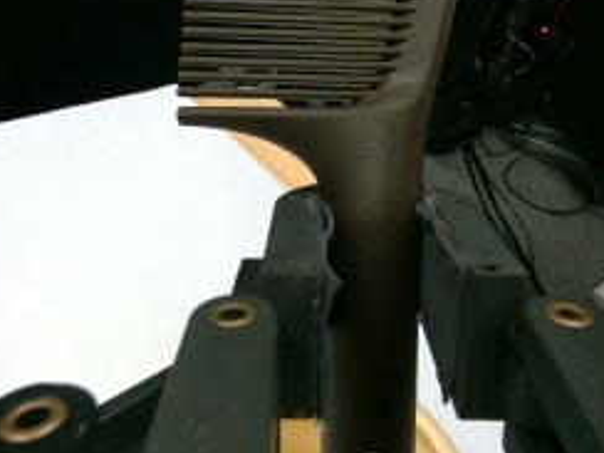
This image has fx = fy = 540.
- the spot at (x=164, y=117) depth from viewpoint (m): 0.480
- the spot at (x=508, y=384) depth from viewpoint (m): 0.072
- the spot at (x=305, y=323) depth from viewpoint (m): 0.072
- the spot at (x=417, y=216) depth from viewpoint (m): 0.088
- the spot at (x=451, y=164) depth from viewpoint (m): 1.633
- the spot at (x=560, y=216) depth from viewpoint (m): 1.498
